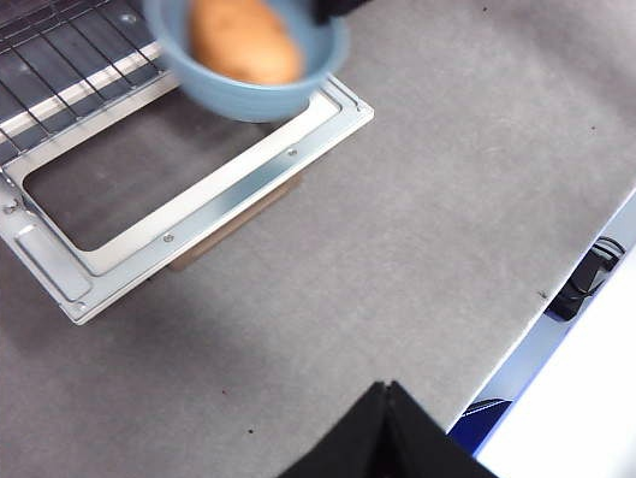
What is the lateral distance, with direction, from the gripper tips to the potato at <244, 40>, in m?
left: 0.090 m
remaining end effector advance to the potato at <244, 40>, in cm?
27.5 cm
